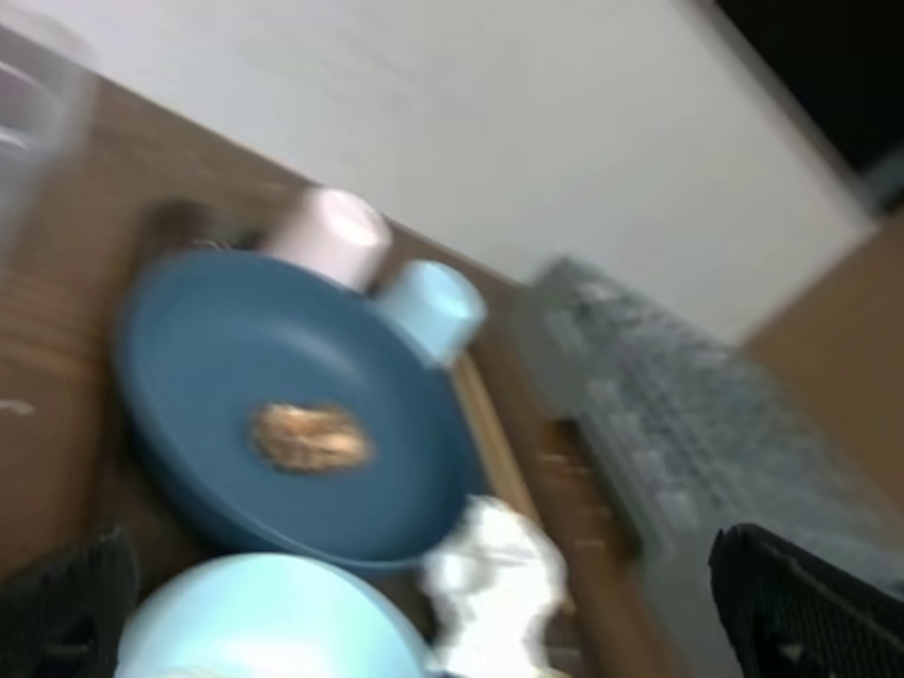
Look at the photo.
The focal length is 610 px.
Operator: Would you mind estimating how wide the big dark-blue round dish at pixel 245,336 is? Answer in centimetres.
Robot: Probably around 18.6 centimetres.
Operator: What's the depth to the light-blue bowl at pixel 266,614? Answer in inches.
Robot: Roughly 9.2 inches.
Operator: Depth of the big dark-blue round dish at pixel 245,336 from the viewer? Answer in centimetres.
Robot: Its depth is about 36.0 centimetres.
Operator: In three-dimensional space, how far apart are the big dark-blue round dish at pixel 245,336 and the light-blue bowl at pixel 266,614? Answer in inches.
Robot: Estimated: 6.8 inches.
